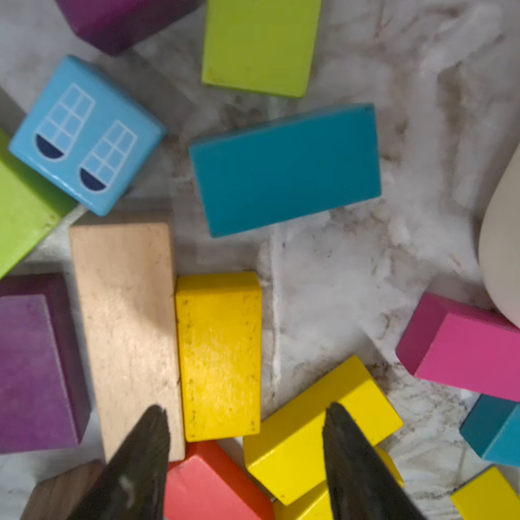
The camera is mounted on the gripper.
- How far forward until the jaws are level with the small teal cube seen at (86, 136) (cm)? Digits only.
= 2.6
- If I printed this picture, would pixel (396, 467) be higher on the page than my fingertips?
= no
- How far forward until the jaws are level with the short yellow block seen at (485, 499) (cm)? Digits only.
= 3.1
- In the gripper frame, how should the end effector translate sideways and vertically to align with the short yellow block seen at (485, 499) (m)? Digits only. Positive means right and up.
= +0.117, -0.100
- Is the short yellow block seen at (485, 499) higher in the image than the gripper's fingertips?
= no
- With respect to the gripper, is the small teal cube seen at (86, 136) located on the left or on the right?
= left
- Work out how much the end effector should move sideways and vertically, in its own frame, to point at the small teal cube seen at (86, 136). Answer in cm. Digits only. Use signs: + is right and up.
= -4.1, +6.8
